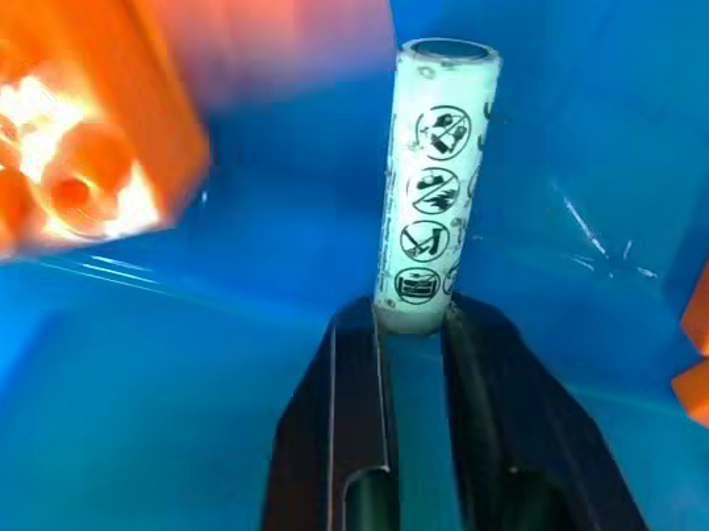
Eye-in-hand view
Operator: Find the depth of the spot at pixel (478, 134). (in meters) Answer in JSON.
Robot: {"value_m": 0.075}
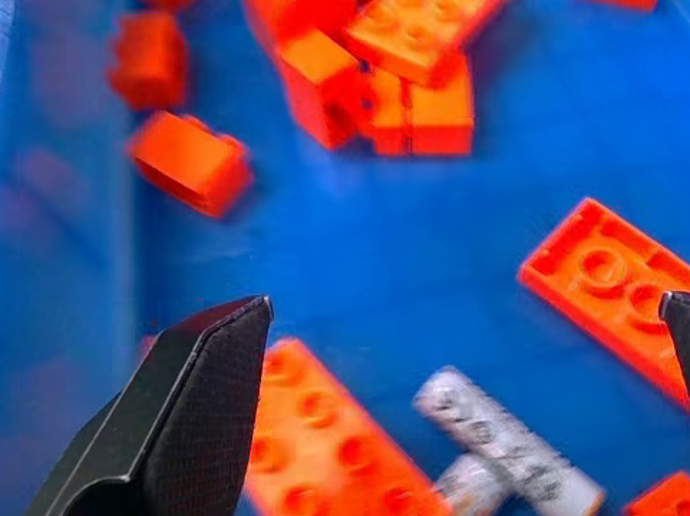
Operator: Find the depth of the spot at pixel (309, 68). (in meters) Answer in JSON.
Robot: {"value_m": 0.166}
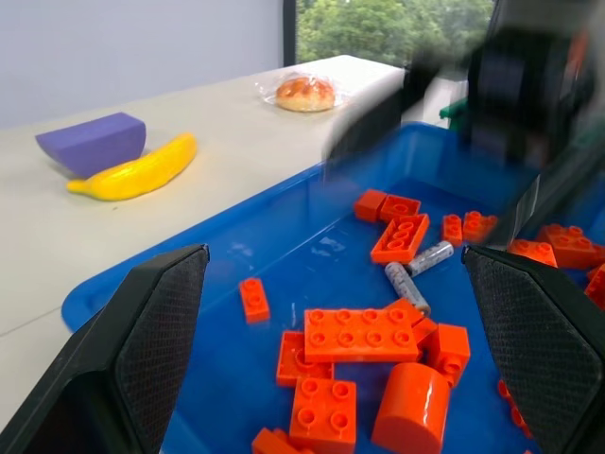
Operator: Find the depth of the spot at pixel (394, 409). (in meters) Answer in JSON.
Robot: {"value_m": 0.161}
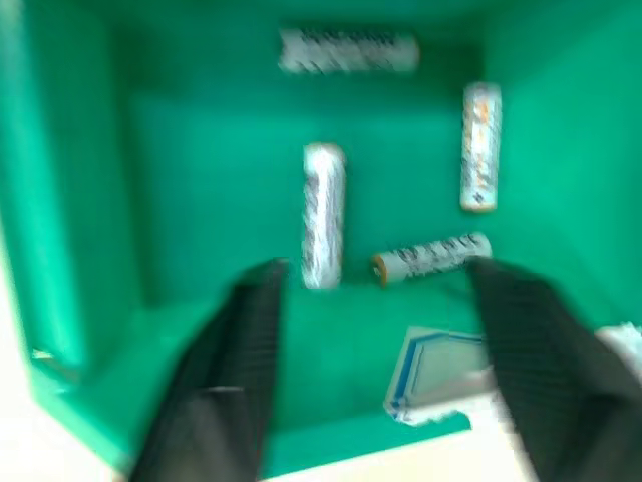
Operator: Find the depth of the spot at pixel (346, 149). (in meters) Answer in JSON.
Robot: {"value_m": 0.166}
